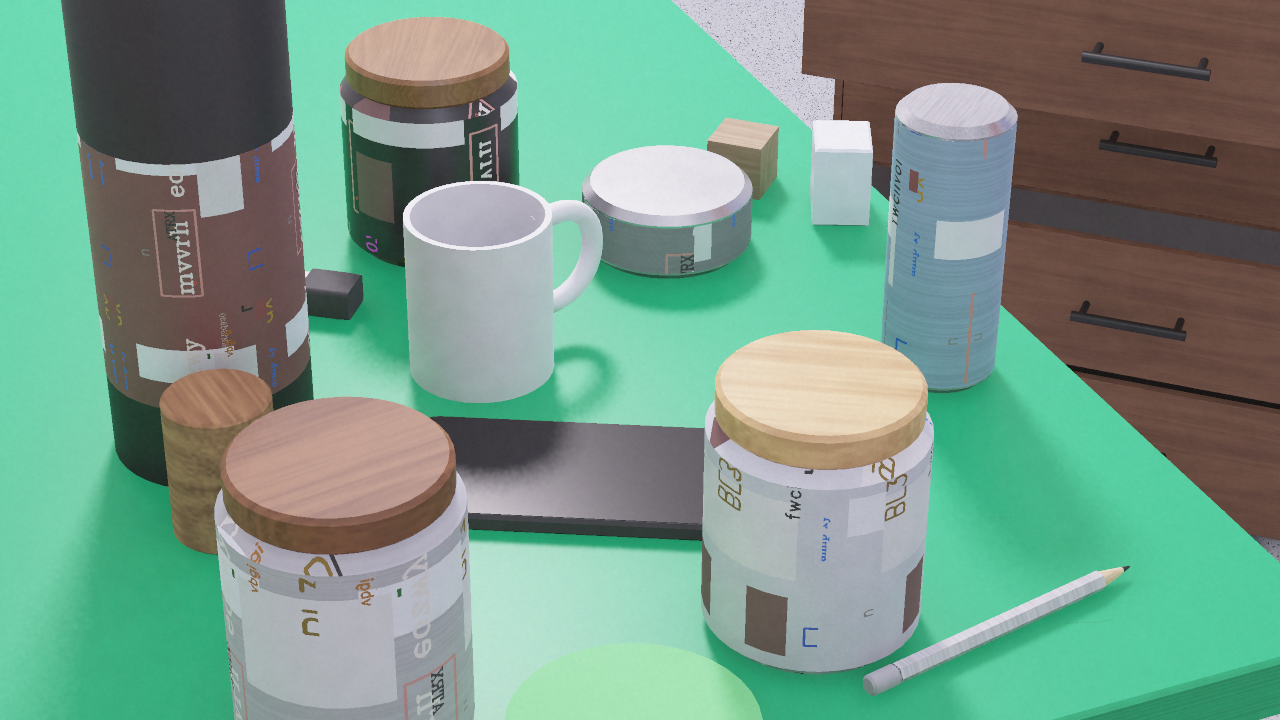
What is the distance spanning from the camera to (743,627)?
961 mm

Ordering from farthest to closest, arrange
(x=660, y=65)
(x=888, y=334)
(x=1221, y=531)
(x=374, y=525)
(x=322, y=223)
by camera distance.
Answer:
(x=660, y=65) → (x=322, y=223) → (x=888, y=334) → (x=1221, y=531) → (x=374, y=525)

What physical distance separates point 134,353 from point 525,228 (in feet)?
0.652

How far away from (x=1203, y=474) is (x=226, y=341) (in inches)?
71.03

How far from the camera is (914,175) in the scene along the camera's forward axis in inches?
42.97

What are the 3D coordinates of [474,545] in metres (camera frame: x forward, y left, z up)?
(1.040, 0.068, -0.077)

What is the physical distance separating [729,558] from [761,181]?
0.391m

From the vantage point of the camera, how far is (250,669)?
88.7 centimetres

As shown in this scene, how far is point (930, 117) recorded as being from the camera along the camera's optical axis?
42.65 inches

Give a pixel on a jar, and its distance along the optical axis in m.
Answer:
[815,501], 0.919 m

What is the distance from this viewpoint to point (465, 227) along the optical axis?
1.160 meters

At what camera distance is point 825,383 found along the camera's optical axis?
3.089 feet

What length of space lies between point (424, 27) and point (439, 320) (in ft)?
0.634

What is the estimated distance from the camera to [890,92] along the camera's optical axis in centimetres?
265.5

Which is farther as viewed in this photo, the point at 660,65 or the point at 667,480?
the point at 660,65

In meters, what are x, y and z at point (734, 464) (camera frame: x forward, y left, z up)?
(0.929, -0.035, -0.039)

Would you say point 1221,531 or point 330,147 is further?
point 330,147

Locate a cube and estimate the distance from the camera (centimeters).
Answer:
(749, 150), 129.5 centimeters

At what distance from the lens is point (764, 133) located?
130.8cm
